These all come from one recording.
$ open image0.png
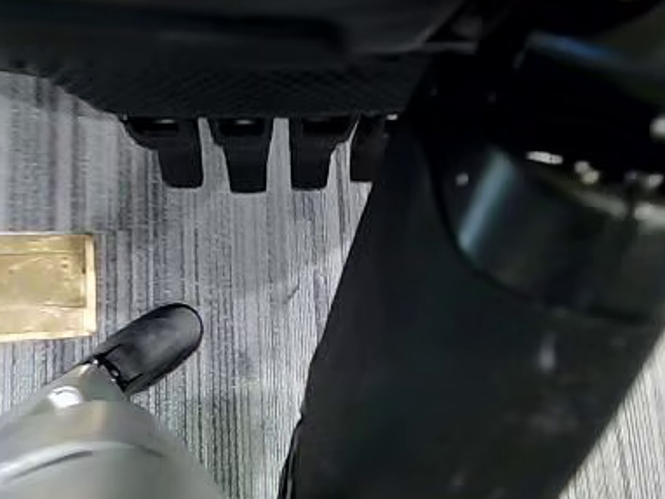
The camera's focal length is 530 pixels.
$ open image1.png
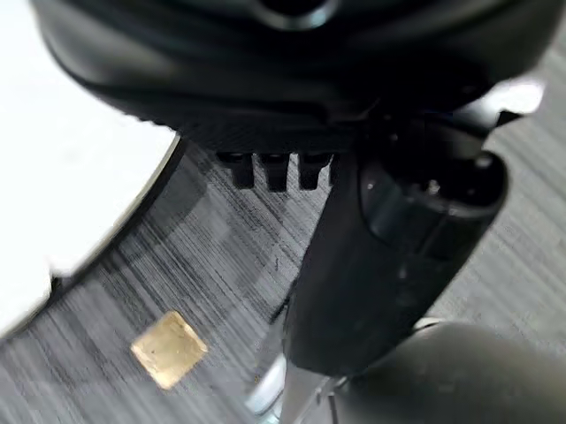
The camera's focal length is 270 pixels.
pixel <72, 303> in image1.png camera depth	21.9 in
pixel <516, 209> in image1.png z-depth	26.3 in
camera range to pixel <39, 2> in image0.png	2.0 in
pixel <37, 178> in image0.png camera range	22.2 in
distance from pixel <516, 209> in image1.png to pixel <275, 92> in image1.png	32.8 in
